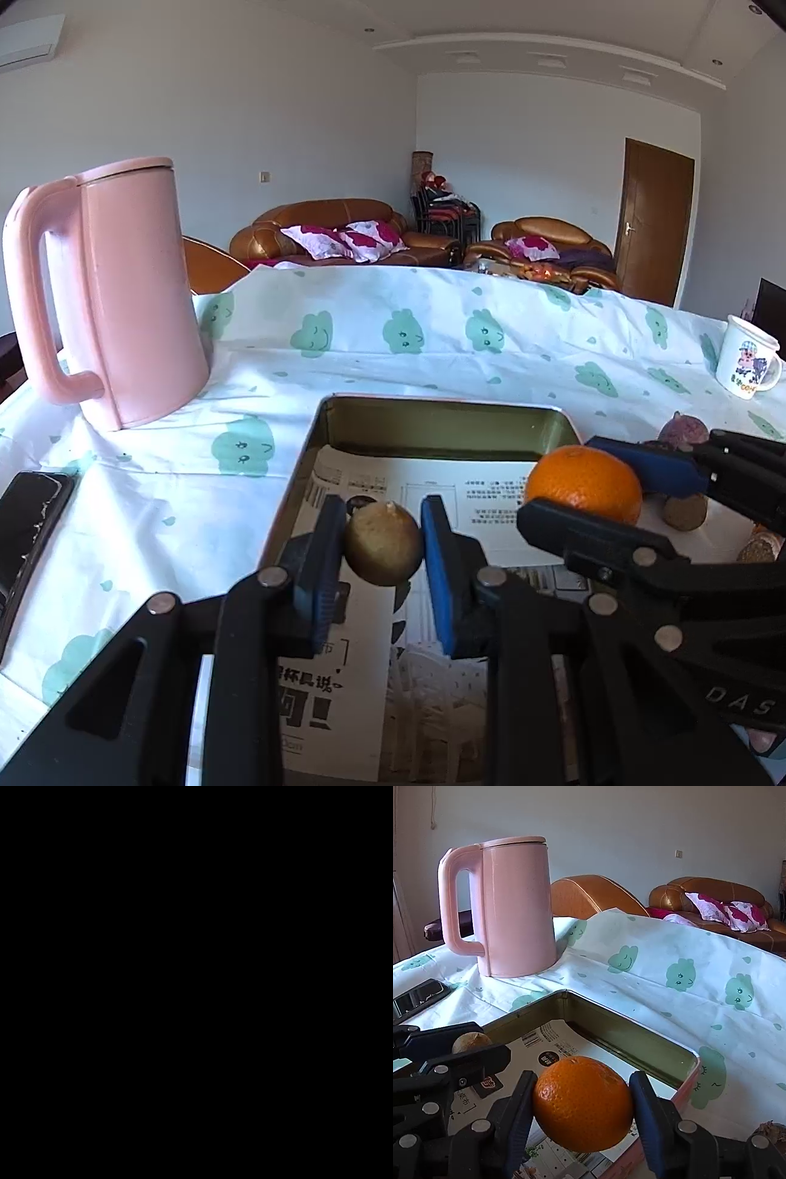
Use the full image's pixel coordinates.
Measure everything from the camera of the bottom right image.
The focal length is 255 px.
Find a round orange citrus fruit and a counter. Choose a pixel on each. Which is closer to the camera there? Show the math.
Round orange citrus fruit: pixel (583, 1104), depth ≈ 9.2 cm
Counter: pixel (765, 1017), depth ≈ 27.7 cm
Depths: 9.2 < 27.7
Closer: round orange citrus fruit
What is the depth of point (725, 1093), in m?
0.187
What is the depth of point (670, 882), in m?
2.465
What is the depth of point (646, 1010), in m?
0.279
